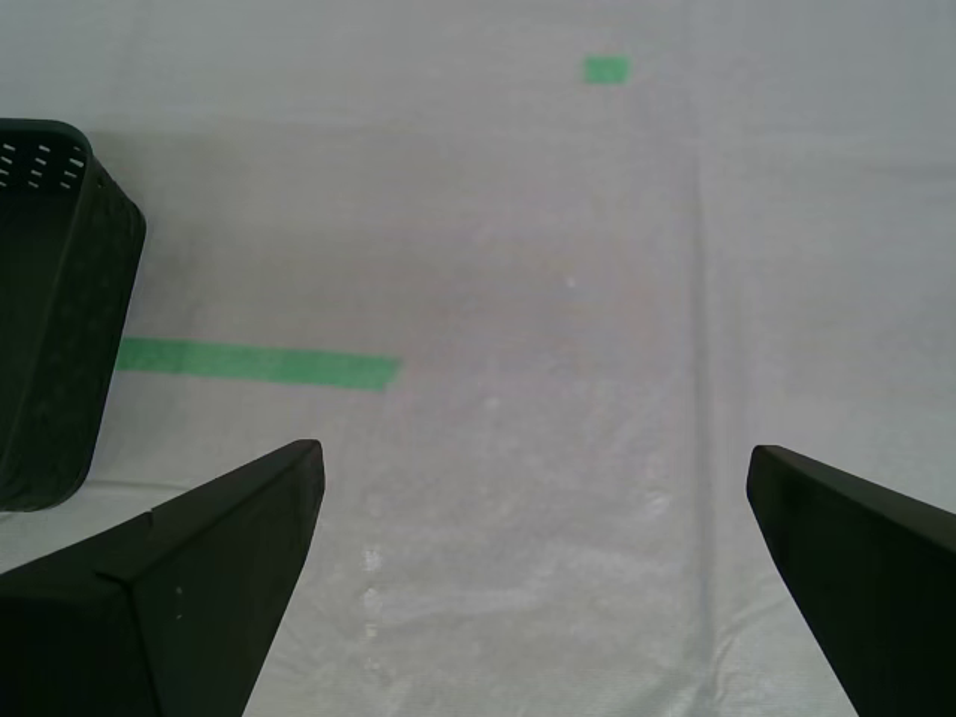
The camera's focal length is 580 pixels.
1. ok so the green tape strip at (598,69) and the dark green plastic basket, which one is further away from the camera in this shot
green tape strip
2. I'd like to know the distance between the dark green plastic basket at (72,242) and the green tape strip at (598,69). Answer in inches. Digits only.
12.3
